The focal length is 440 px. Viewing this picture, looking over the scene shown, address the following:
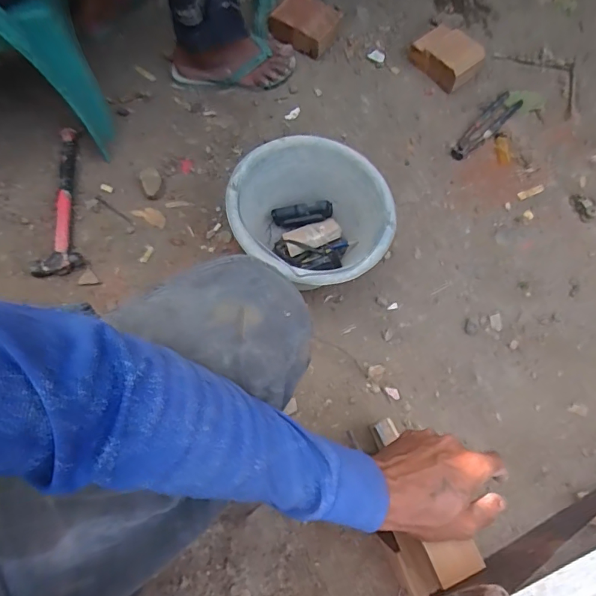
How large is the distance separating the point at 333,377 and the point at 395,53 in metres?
0.722

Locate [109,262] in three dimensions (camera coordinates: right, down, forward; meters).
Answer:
(-0.341, -0.065, 0.796)

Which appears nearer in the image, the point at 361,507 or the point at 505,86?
the point at 361,507

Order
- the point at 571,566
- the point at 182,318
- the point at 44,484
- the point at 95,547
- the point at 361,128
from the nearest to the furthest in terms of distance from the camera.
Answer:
the point at 44,484 < the point at 182,318 < the point at 95,547 < the point at 571,566 < the point at 361,128

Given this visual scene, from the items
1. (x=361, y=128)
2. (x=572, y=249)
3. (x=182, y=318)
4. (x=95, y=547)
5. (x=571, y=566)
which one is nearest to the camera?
(x=182, y=318)

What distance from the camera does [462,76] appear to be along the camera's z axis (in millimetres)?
907

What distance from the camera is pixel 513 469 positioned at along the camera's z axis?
67.5 centimetres

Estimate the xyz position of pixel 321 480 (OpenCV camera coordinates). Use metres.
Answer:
(0.018, 0.142, 0.341)

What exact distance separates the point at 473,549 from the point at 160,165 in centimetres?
80.2

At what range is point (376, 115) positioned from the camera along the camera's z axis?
89.1 cm

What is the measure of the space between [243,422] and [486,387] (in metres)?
0.525

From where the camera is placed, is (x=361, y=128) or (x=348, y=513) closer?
(x=348, y=513)

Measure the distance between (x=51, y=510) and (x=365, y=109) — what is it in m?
0.841

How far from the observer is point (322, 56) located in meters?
0.944

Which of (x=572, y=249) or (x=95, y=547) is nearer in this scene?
(x=95, y=547)

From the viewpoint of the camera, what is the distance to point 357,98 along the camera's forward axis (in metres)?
0.899

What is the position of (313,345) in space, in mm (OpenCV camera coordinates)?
(26, 81, 755)

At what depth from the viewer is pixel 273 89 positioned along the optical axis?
0.901 m

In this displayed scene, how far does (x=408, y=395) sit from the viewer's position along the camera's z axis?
0.727m

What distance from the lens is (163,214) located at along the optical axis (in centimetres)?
83.7

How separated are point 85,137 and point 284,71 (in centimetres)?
42.5

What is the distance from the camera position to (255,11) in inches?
37.17

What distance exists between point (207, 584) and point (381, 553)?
0.836 ft
